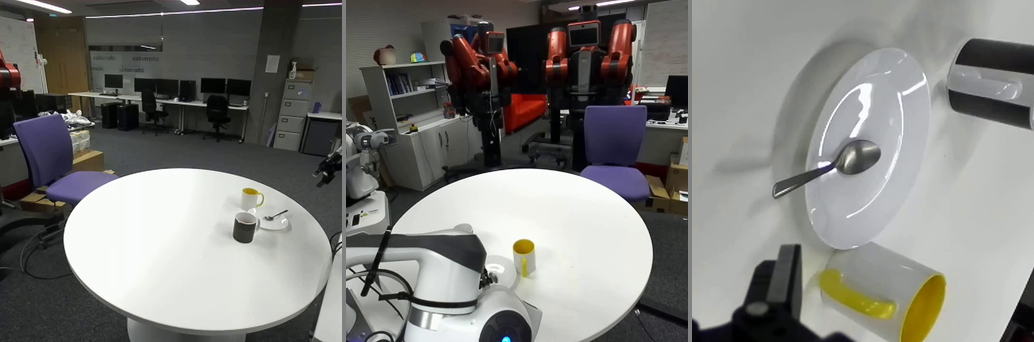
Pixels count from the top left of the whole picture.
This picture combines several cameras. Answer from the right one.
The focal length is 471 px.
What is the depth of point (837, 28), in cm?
36.5
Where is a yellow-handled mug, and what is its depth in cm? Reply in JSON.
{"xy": [886, 292], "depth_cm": 42.4}
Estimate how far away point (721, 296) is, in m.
0.364
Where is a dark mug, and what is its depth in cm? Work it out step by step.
Position in the image: (1006, 84)
Edges: (997, 122), (1012, 43)
Apparent span = √((1012 − 997)² + (122 − 43)²) = 80 px
True span ≈ 8.3 cm
Distance from the camera = focal length × true span ÷ apparent span = 471 × 8.3 ÷ 80 = 48.9 cm
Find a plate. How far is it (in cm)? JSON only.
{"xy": [880, 186], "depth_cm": 48.5}
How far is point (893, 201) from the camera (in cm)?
50.1
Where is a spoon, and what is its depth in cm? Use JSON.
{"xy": [854, 159], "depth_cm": 42.1}
